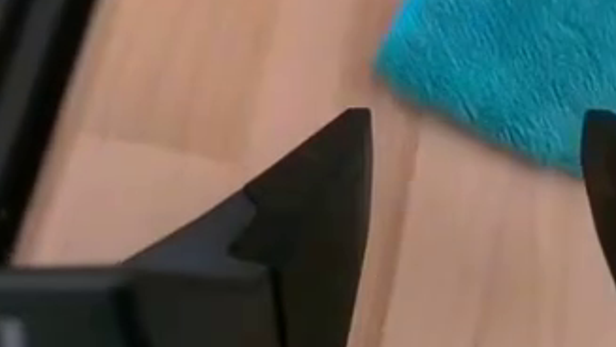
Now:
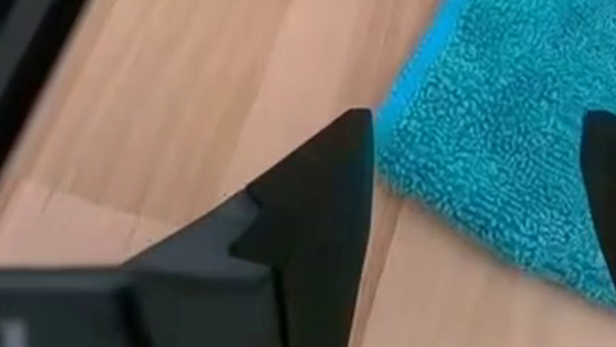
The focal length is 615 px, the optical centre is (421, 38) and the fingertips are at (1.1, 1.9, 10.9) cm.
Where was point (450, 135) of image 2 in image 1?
[458, 47]
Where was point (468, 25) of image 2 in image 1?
out of view
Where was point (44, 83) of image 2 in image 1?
[79, 49]
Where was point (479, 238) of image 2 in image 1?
[496, 138]
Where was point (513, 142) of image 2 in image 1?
[519, 47]
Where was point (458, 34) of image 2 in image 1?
out of view
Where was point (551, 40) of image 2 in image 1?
out of view
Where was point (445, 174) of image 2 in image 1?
[458, 82]
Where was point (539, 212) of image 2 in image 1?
[551, 109]
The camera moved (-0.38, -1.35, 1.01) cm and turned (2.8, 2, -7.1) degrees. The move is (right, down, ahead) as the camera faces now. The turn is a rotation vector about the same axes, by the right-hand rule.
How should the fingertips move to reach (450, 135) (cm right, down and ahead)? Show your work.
Match in image 1: (458, 47)
Lens distortion: small
Corrected for the turn = (458, 47) rotated by (-2.8, -2, 7.1) degrees = (433, 80)
Shift in y = 80 - 135 = -55 px
Pixels from centre = 80 - 38 = 42 px
Depth = (focal length · move down - pixels from centre · move ahead) / shift = (615 · (-1.35) - 42 · 1.01) / (-55) = (-830.25 - 42.42) / (-55) = -872.67 / (-55) = 15.9 cm
Right of the camera = (x - centre x) · depth / focal length = (450 - 421) · 15.9 / 615 = 0.7 cm
Down from the camera = (y - centre y) · depth / focal length = (135 - 38) · 15.9 / 615 = 2.5 cm
Offset = (right, down, depth) - fingertips = (0.7, 2.5, 15.9) - (1.1, 1.9, 10.9) = (-0.4, 0.6, 5.0) cm
Between the fingers? no
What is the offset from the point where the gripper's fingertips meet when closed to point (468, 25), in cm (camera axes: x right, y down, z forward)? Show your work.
Match in image 1: out of view, so can't triangulate
Depth ≈ 16.9 cm
Right of the camera = (x - centre x) · depth / focal length = (468 - 421) · 16.9 / 615 = 1.3 cm
Down from the camera = (y - centre y) · depth / focal length = (25 - 38) · 16.9 / 615 = -0.4 cm
Offset = (right, down, depth) - fingertips = (1.3, -0.4, 16.9) - (1.1, 1.9, 10.9) = (0.2, -2.3, 6.0) cm
Between the fingers? no
